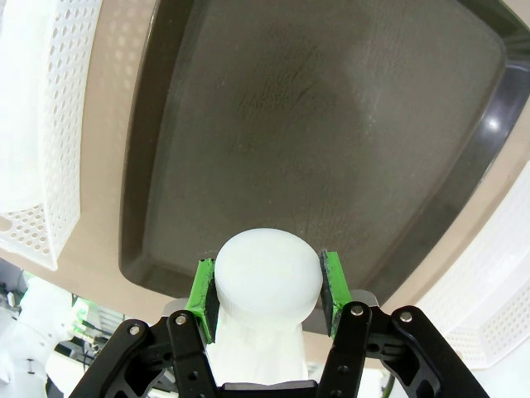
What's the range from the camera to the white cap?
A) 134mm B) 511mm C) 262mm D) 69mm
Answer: A)
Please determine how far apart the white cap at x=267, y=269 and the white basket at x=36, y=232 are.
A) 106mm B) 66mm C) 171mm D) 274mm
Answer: D)
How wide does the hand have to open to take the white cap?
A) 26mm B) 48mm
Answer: B)
